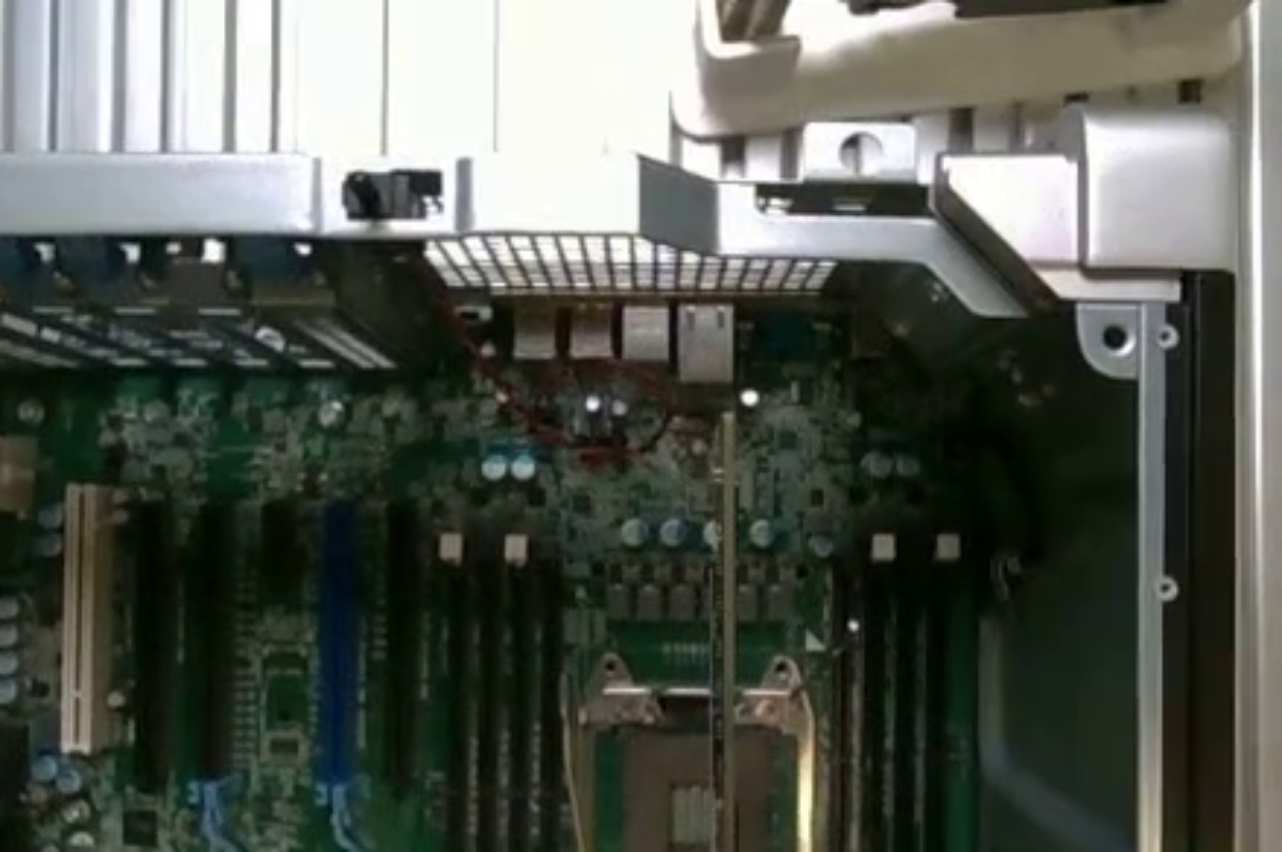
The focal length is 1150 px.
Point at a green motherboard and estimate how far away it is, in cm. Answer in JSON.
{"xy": [369, 655], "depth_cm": 38.0}
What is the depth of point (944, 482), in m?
0.380
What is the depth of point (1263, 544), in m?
0.397
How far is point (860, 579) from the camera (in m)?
0.376
